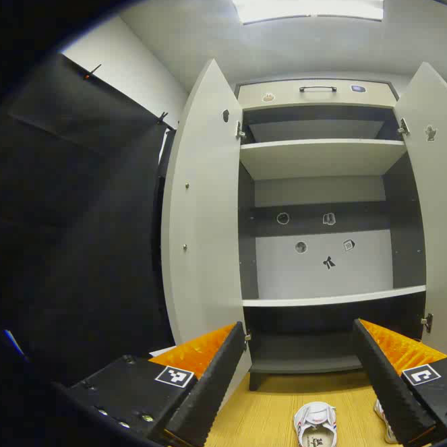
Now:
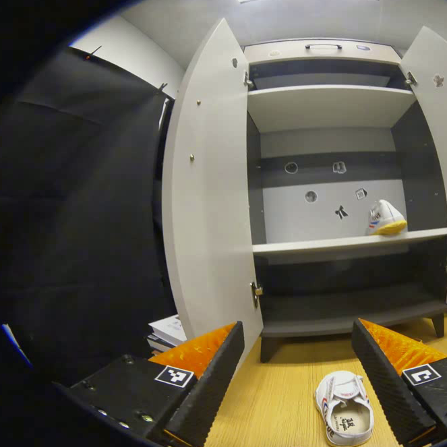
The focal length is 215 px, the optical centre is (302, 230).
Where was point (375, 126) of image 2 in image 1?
[366, 174]
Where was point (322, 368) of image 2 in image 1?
[303, 398]
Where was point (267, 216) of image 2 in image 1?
[259, 266]
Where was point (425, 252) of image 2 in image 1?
[404, 307]
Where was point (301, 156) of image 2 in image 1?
[293, 206]
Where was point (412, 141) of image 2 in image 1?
[403, 190]
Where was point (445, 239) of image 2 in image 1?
[422, 295]
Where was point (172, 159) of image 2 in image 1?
[169, 252]
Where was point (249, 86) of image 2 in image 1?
[241, 138]
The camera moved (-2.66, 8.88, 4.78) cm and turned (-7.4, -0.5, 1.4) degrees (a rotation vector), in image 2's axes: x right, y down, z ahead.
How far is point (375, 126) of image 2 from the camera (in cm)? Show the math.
Same point in image 1: (366, 174)
Lens distortion: too large to triangulate
Depth by eye ≈ 65.0 cm
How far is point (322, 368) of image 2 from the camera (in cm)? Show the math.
Same point in image 1: (303, 398)
Lens distortion: too large to triangulate
Depth by eye ≈ 38.5 cm
